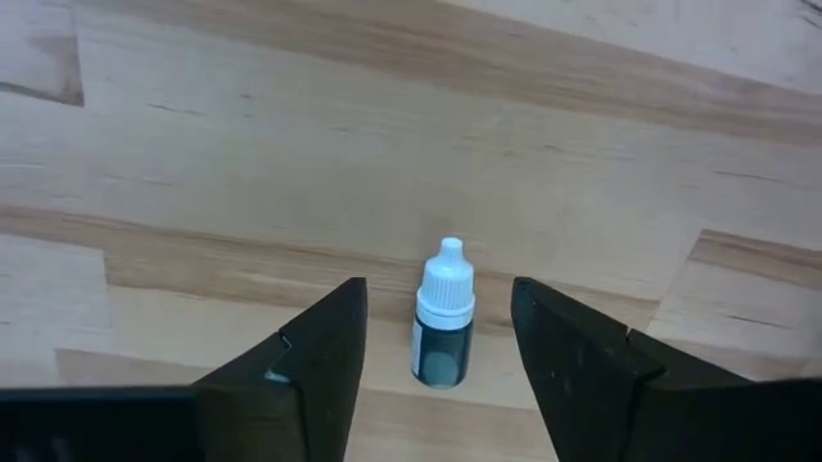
From the image, the width of the bottle at 443,320 is estimated at 1.7 cm.
